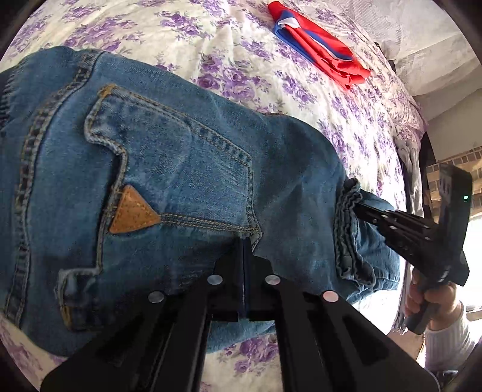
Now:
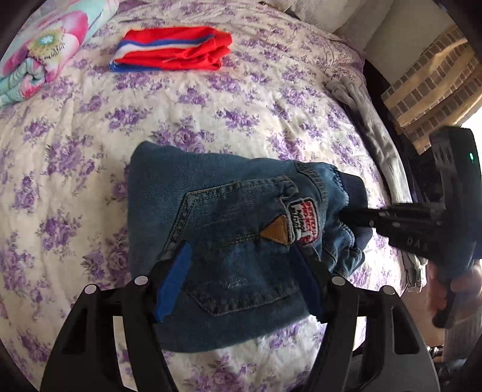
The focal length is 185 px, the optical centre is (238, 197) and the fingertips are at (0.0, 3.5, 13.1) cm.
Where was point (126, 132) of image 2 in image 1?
[299, 105]
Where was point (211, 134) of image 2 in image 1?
[352, 151]
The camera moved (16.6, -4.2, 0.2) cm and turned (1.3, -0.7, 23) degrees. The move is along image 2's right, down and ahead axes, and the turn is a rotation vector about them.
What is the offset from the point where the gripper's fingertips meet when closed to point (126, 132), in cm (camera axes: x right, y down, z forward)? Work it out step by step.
Same point in image 1: (299, 105)
Lens distortion: too large to triangulate
Depth by eye: about 18.9 cm
Right of the camera: about -13.9 cm
Down from the camera: about -8.1 cm
Offset = (right, down, depth) - fingertips = (-13.9, -8.1, 18.9) - (0.0, 3.5, 13.1) = (-13.9, -11.6, 5.8) cm
Between the fingers? no
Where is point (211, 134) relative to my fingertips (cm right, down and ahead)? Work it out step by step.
Same point in image 1: (352, 151)
Lens distortion: too large to triangulate
Depth by eye: about 22.9 cm
Right of the camera: about -3.6 cm
Down from the camera: about -8.2 cm
Offset = (right, down, depth) - fingertips = (-3.6, -8.2, 22.9) - (0.0, 3.5, 13.1) = (-3.6, -11.7, 9.8) cm
Between the fingers? no
